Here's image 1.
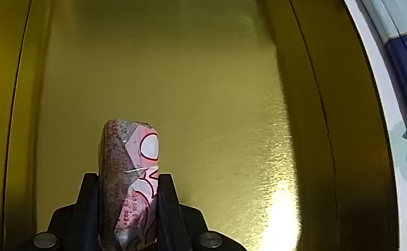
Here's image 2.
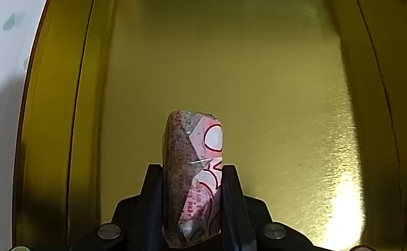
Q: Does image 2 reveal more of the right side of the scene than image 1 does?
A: No.
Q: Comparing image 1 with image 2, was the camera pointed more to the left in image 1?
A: No.
